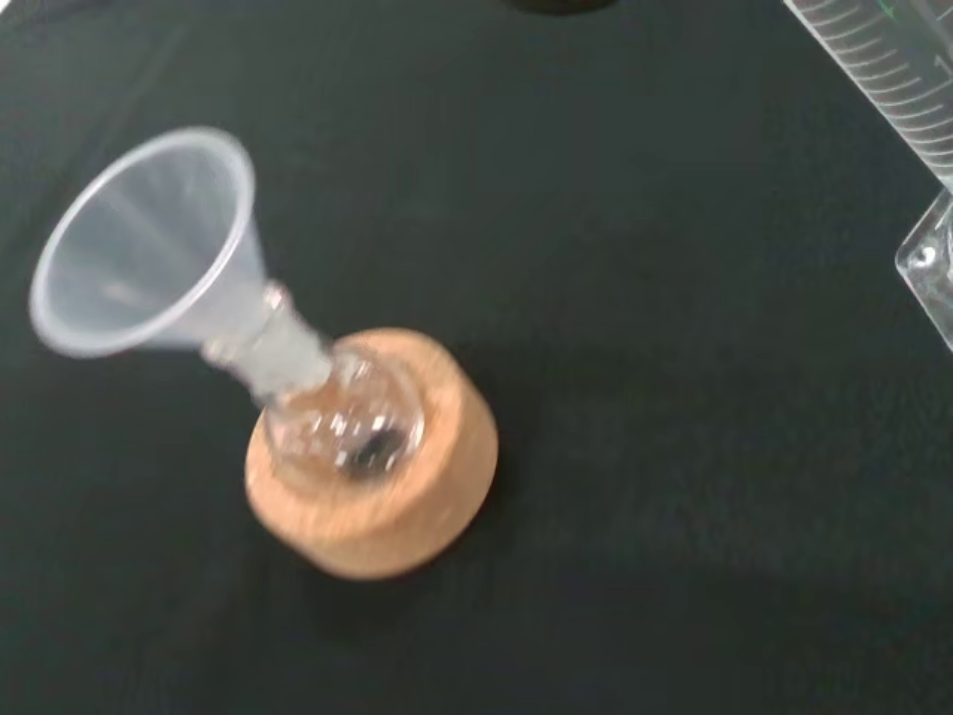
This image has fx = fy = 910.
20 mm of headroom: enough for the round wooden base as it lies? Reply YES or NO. NO
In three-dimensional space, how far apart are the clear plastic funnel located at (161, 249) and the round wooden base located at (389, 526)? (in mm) ~101 mm
